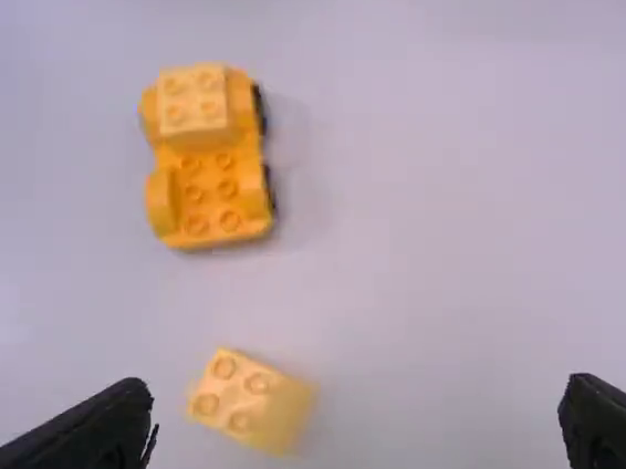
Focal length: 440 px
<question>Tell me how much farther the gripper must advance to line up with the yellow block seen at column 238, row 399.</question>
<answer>About 2.3 inches, forward only.</answer>
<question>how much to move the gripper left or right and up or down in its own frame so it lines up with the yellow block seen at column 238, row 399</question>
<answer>Move 1.9 inches to the left and 2.4 inches down.</answer>
